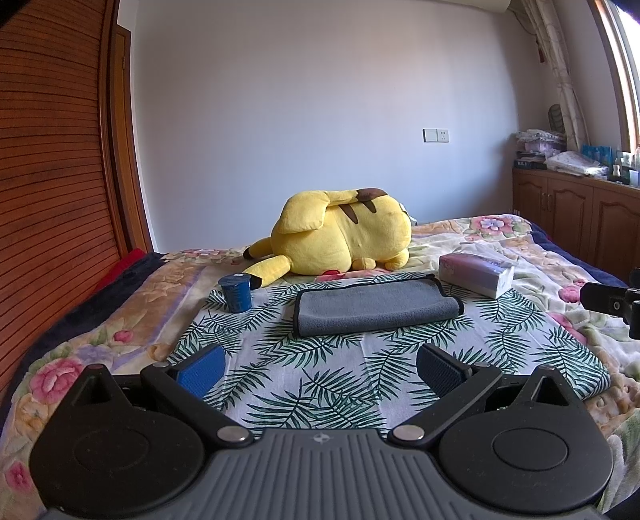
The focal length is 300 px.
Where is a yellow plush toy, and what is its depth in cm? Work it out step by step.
Pixel: (323, 232)
Endpoints: (320, 191), (330, 269)
Apparent size = √((330 − 320)² + (269 − 191)²) = 79 px
Physical size ≈ 21.0 cm
Distance from the camera = focal length × physical size ÷ apparent size = 300 × 21.0 ÷ 79 = 79.7 cm
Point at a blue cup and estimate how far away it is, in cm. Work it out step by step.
Pixel: (236, 286)
Endpoints: (234, 274), (235, 313)
Apparent size = √((235 − 234)² + (313 − 274)²) = 39 px
Physical size ≈ 7.8 cm
Distance from the camera = focal length × physical size ÷ apparent size = 300 × 7.8 ÷ 39 = 60.0 cm
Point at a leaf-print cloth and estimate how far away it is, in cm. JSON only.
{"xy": [281, 380], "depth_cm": 37.7}
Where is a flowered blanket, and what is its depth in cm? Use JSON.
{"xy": [143, 331], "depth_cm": 52.8}
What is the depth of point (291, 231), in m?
0.721
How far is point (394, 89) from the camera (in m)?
1.488
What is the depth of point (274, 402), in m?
0.340
